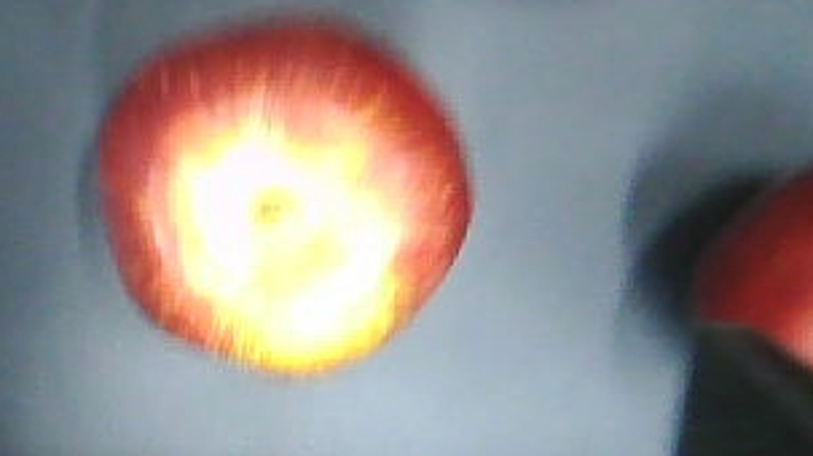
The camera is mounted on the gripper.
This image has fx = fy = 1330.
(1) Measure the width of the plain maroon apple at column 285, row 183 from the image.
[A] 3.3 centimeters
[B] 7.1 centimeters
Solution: B
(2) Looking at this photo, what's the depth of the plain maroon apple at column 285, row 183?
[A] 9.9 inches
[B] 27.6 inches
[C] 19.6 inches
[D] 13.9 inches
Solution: A
